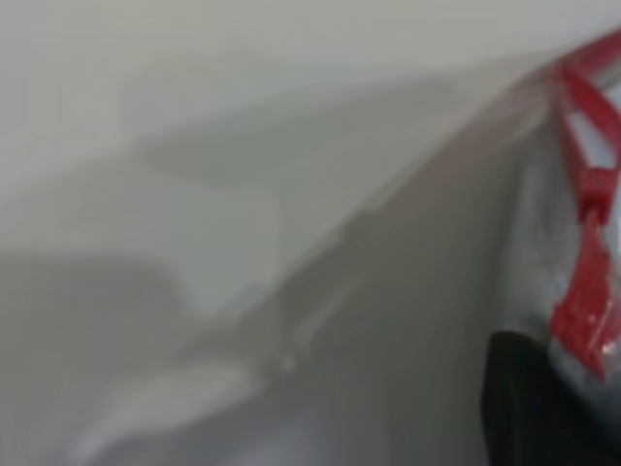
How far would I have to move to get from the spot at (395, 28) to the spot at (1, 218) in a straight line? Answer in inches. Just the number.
5.1
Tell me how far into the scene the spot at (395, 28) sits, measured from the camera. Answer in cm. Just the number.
19.1
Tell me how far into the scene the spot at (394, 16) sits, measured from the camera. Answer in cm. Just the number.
19.2
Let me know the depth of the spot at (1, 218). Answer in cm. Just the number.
11.9
